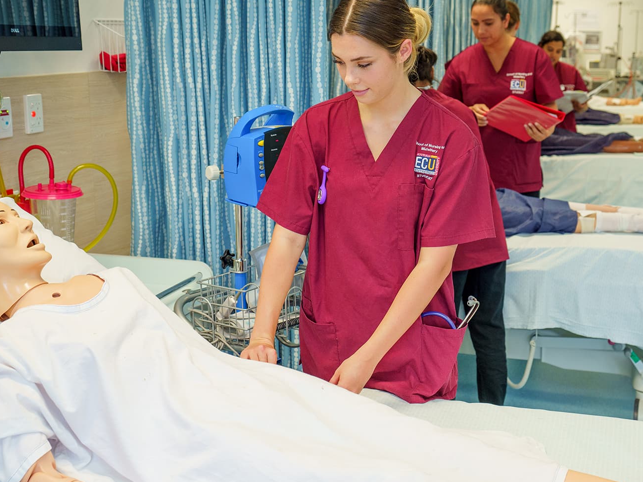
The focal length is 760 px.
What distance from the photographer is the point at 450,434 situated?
1.40 meters

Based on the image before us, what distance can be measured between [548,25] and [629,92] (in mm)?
1574

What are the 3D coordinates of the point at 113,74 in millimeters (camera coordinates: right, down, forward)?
(-776, -626, 2888)

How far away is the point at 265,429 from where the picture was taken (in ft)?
4.46

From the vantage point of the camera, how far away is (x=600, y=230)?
2.88m

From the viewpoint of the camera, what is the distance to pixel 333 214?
1696mm

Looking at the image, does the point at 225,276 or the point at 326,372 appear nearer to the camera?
the point at 326,372

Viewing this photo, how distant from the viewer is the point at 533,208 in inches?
115

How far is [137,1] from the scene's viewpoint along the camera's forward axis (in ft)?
8.48

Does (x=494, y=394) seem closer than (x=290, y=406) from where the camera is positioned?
No

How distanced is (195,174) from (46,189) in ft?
1.77

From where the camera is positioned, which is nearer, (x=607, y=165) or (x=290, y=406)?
(x=290, y=406)

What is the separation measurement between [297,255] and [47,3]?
50.1 inches

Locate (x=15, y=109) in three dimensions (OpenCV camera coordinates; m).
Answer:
(-0.96, -0.41, 2.44)

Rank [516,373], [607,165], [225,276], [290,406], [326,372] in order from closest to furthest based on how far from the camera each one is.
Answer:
[290,406], [326,372], [225,276], [516,373], [607,165]

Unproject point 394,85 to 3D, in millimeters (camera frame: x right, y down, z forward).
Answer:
(160, -338, 1637)

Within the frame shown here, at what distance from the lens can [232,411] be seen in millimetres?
1374

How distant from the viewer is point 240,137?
200cm

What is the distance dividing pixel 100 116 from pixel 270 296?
1.45 meters

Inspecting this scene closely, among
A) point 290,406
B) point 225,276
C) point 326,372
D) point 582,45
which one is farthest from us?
point 582,45

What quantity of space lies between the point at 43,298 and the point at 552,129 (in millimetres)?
2420

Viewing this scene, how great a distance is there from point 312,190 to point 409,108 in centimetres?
29

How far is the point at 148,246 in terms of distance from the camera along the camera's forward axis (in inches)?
112
